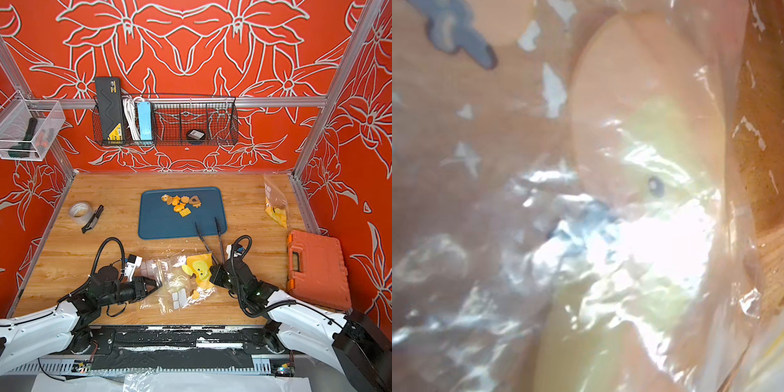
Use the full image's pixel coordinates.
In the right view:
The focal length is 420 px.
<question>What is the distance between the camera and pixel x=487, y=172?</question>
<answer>11.7 centimeters</answer>
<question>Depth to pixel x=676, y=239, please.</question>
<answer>16.8 centimeters</answer>
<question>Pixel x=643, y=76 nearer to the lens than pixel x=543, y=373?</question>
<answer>no</answer>
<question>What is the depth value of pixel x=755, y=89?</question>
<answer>22.1 centimeters</answer>
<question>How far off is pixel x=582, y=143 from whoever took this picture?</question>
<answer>13.7 centimeters</answer>
